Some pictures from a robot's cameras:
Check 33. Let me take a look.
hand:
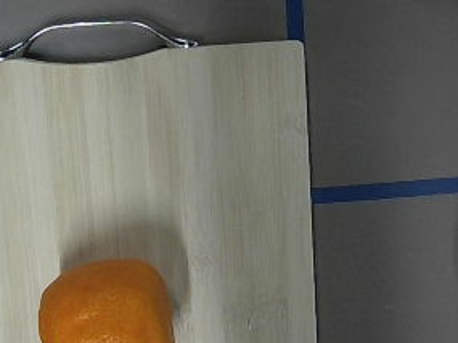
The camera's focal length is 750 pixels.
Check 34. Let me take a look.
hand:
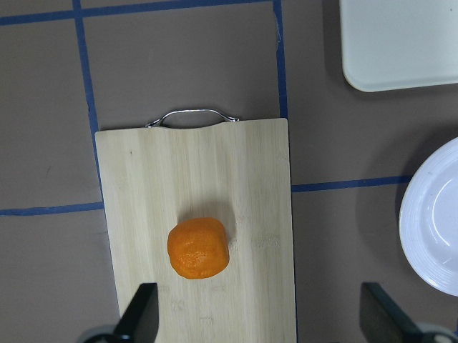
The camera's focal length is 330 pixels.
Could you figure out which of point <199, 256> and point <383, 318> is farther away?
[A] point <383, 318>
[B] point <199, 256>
B
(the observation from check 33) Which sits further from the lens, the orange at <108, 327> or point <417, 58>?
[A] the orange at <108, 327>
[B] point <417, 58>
B
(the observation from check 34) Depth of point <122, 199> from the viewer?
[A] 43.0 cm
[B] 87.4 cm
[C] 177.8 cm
A
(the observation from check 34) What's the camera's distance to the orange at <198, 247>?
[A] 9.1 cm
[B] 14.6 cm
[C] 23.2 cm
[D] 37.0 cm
D
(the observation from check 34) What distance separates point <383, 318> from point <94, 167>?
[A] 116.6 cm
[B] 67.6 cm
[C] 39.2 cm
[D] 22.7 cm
C
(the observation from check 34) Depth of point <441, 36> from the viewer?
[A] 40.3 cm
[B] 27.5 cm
A
